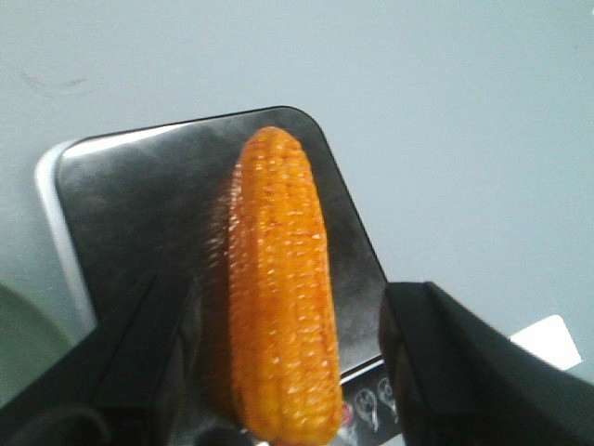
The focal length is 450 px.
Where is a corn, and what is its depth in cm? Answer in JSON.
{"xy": [285, 372], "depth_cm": 16.2}
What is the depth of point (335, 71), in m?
0.328
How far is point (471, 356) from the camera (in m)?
0.082
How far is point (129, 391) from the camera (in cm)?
7.4
